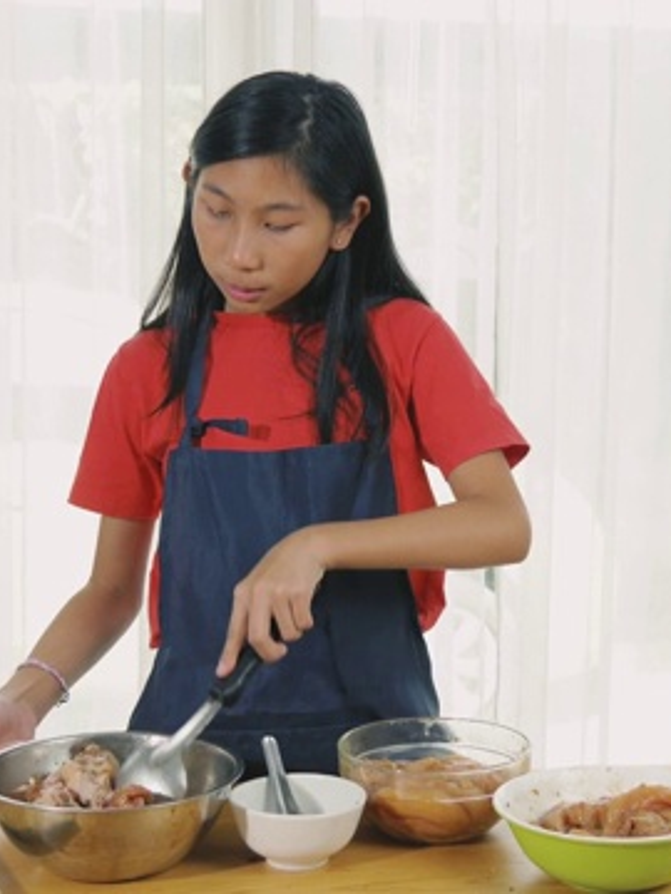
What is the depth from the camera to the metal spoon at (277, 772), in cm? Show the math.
Edges: (264, 736), (291, 815)
Real span across the line of sight ≈ 7.5 cm
Apparent span = √((291 - 264)² + (815 - 736)²) = 83 px
Focal length ≈ 1730 px
Distance = focal length · real span / apparent span = 1730 · 7.5 / 83 = 156.3 cm
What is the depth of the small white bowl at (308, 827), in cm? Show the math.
Edges: (229, 800), (366, 800)
Real span across the line of sight ≈ 12.0 cm
Apparent span = 366 - 229 = 137 px
Distance = focal length · real span / apparent span = 1730 · 12.0 / 137 = 151.5 cm
